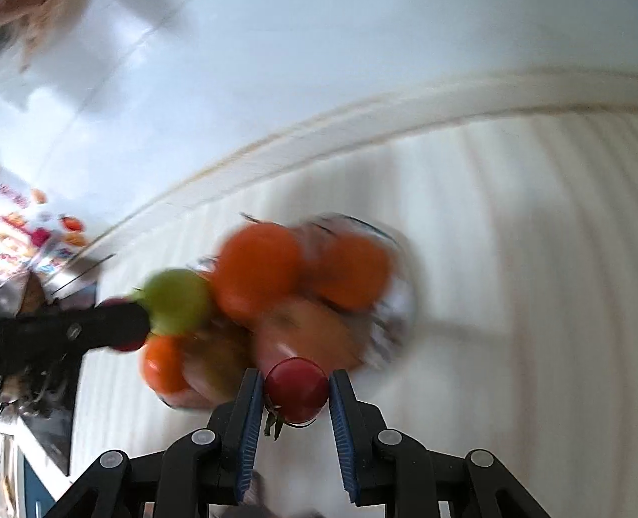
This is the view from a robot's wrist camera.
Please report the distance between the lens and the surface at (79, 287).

Its depth is about 57.2 cm.

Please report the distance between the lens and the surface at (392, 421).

Its depth is about 17.8 cm.

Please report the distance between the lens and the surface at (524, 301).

Its depth is about 17.6 cm.

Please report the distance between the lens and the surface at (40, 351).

Its depth is about 7.2 cm.

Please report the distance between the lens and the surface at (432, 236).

Its depth is about 23.3 cm.

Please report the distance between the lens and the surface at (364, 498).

Its depth is about 5.7 cm.

